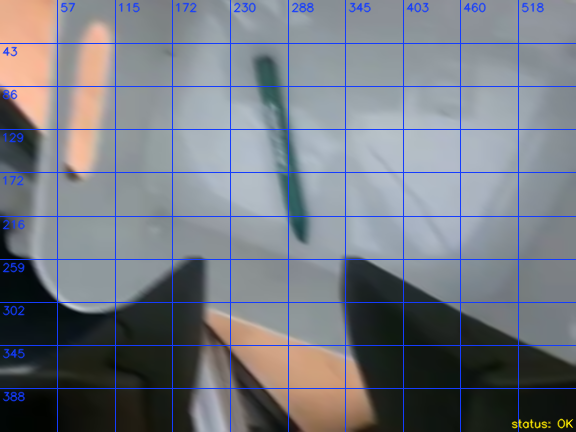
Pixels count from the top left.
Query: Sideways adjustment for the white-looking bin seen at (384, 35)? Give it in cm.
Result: right by 4.8 centimetres
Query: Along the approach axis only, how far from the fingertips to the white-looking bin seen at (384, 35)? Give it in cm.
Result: approx. 10.0 centimetres
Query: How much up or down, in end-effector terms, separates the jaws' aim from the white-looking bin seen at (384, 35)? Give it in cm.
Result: up by 5.1 centimetres
